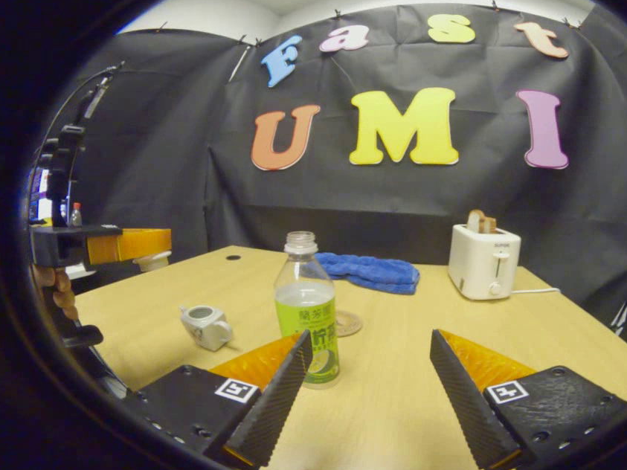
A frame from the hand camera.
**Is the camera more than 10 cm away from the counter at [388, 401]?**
yes

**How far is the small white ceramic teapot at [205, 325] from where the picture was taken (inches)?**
~11.6 in

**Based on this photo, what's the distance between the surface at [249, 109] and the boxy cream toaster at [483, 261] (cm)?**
~126.1 cm

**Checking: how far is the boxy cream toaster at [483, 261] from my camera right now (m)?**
~0.390 m

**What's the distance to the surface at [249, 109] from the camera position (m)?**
~1.062 m

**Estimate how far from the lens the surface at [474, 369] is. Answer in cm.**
~7.4 cm

